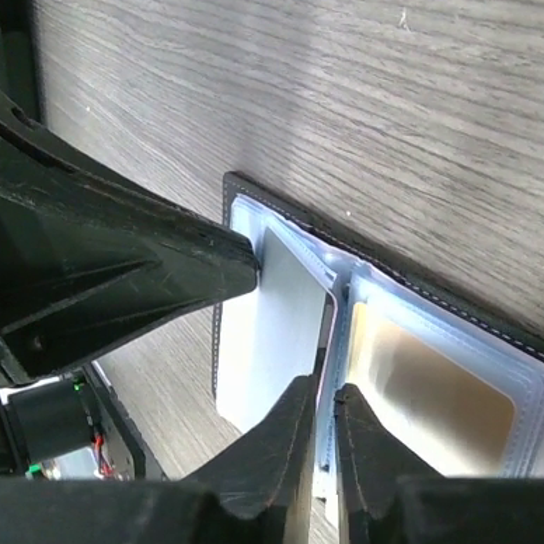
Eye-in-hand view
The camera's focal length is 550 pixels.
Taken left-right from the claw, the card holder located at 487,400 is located 0.04m to the right.
